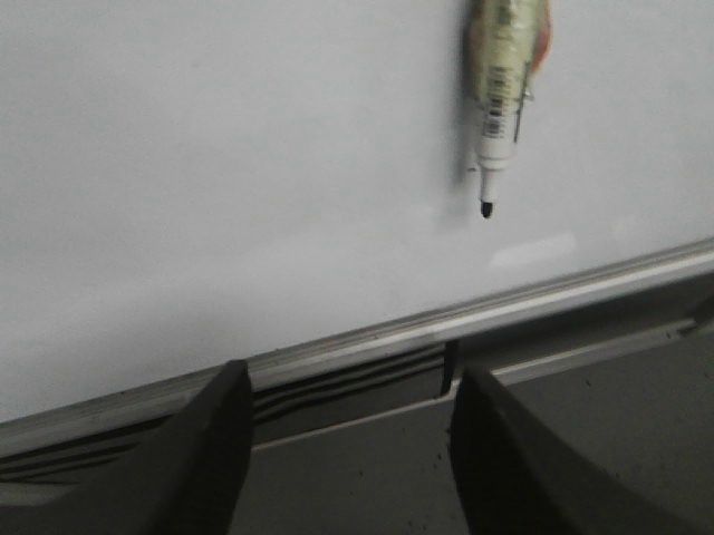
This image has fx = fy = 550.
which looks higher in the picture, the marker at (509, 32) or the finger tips the marker at (509, 32)
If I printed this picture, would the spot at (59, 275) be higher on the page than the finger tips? yes
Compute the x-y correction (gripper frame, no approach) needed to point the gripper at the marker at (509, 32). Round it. right: 5cm, then up: 7cm
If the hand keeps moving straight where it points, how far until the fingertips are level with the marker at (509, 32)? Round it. 9cm
